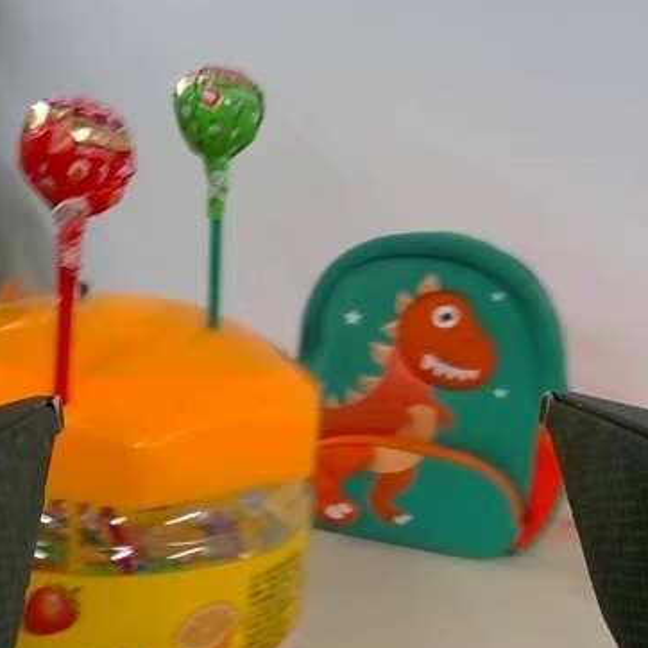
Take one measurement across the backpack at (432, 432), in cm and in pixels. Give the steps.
Actual size ≈ 26.1 cm
Edges: (432, 233), (432, 550)
Size in the image = 550 - 233 = 317 px
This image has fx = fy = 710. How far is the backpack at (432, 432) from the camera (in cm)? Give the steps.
Depth = focal length * actual size / size in the image = 710 * 26.1 / 317 = 58.5 cm
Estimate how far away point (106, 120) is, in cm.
16.3
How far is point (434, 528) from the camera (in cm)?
57.7
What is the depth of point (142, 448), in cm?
17.0
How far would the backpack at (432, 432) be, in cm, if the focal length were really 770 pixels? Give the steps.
Depth = focal length * actual size / size in the image = 770 * 26.1 / 317 = 63.4 cm
